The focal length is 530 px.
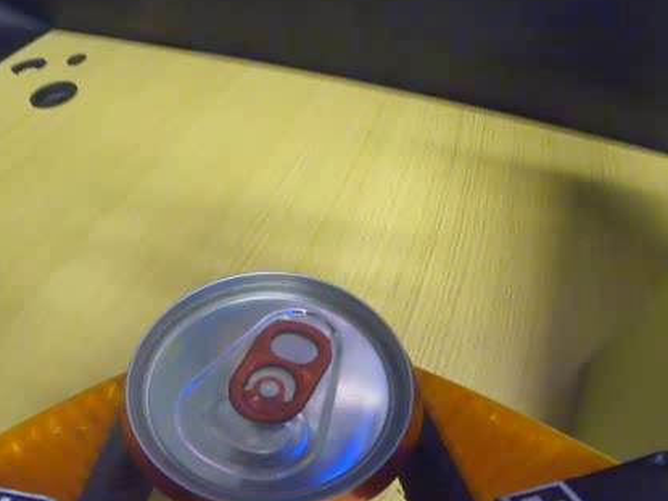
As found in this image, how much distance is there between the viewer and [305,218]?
0.372m

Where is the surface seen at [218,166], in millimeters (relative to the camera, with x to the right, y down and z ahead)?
(-94, -76, 409)

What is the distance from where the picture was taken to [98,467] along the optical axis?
0.292 feet

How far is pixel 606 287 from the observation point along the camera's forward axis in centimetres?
33.0

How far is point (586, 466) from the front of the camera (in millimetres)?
86

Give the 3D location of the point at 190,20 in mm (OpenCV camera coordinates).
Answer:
(-144, -265, 467)

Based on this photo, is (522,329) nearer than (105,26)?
Yes

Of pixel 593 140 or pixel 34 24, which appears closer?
pixel 593 140

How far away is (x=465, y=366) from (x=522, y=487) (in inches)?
8.58

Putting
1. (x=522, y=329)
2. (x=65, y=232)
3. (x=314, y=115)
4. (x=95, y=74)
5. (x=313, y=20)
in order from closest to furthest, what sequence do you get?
(x=522, y=329) → (x=65, y=232) → (x=313, y=20) → (x=314, y=115) → (x=95, y=74)

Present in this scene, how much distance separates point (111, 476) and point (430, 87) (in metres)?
0.456

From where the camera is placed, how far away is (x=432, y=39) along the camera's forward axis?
40.0cm

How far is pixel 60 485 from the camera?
0.260ft

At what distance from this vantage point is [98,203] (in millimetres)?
377

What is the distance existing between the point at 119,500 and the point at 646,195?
44.4 cm

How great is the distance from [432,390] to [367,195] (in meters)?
0.275

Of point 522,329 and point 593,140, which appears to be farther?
point 593,140

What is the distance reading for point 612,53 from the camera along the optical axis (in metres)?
0.344

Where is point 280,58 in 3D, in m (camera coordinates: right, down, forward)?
(-0.051, -0.218, 0.488)

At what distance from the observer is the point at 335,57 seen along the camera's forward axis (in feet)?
1.506

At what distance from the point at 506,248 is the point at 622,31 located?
0.208 metres

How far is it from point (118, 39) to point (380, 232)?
1.545 ft

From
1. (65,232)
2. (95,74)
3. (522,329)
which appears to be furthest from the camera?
(95,74)
